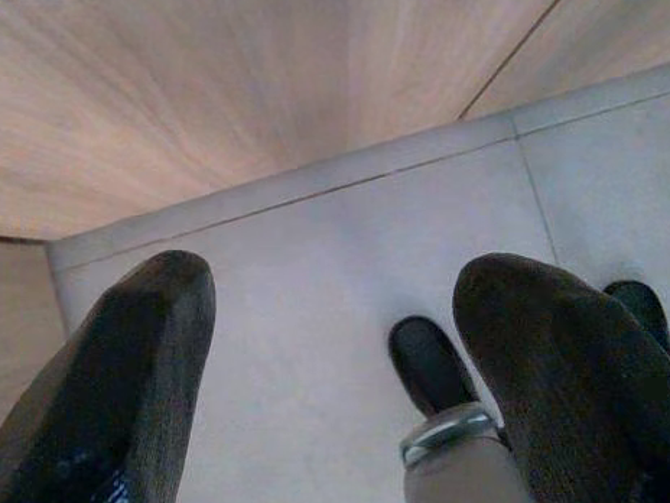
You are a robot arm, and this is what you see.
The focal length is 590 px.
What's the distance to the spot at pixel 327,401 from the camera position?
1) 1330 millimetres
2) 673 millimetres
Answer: 2
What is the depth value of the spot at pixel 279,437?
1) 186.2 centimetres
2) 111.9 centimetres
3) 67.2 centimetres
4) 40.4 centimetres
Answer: 3
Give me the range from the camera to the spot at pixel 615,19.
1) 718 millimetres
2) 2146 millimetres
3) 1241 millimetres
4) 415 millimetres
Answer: 4
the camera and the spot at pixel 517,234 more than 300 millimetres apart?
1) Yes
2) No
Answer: 1
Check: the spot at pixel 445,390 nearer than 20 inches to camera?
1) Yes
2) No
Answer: 2
